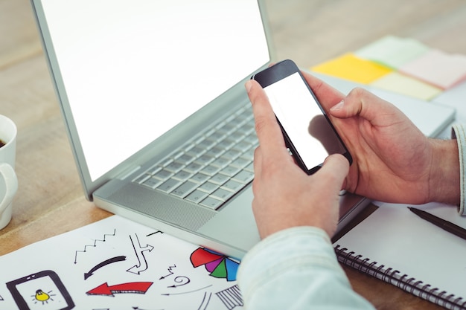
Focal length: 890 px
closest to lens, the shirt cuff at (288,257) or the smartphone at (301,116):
The shirt cuff.
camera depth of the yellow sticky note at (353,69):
125.9 centimeters.
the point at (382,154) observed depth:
93.7 centimeters.
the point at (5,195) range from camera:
90.7 centimeters.
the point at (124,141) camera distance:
95.6 centimeters.
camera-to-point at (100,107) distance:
92.4 centimeters.
